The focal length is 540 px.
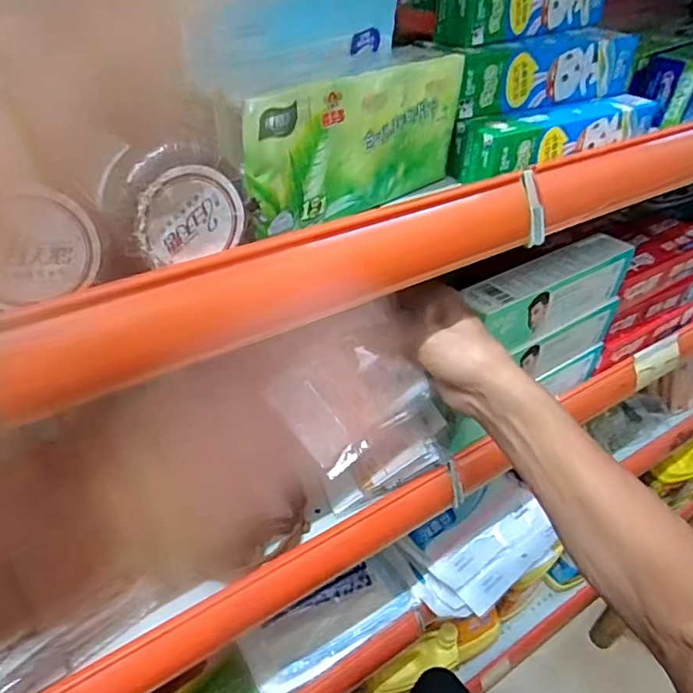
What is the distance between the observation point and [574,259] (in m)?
0.52

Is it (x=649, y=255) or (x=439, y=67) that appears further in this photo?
(x=649, y=255)

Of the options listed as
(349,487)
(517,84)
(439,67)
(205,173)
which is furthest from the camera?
(349,487)

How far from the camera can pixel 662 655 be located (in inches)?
13.22

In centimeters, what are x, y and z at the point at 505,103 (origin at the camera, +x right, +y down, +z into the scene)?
(10.0, -15.4, 36.3)

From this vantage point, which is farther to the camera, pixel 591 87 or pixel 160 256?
pixel 591 87

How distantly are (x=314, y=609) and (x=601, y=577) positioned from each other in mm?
407

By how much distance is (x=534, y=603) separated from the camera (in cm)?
99.2

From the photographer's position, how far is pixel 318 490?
0.49m

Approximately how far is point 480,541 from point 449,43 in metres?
0.58

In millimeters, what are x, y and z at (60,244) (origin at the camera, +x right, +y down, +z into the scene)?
(-108, -38, 203)

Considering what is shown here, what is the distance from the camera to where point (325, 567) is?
468 millimetres

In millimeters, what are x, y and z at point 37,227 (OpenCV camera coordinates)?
(-112, -43, 194)

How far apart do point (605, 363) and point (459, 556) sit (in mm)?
295

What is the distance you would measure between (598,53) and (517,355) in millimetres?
236

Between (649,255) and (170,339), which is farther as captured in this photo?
(649,255)

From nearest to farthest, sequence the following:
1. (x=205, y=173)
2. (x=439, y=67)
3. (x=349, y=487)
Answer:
1. (x=205, y=173)
2. (x=439, y=67)
3. (x=349, y=487)

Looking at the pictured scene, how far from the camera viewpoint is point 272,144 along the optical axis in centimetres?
25.0

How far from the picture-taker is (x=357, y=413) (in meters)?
0.40

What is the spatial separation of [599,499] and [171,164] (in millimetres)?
313

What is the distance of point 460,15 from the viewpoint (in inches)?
13.42

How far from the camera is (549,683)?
109.7 centimetres

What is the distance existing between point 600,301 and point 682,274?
0.567 feet
